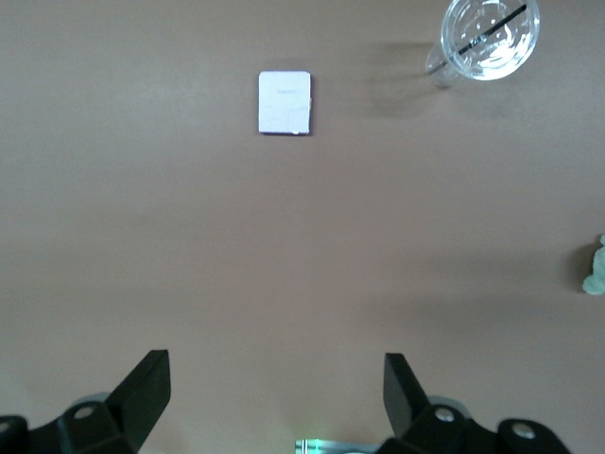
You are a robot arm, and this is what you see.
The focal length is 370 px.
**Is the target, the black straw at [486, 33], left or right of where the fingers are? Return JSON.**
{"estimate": "right"}

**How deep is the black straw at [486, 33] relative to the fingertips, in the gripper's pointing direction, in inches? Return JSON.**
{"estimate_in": 9.3}

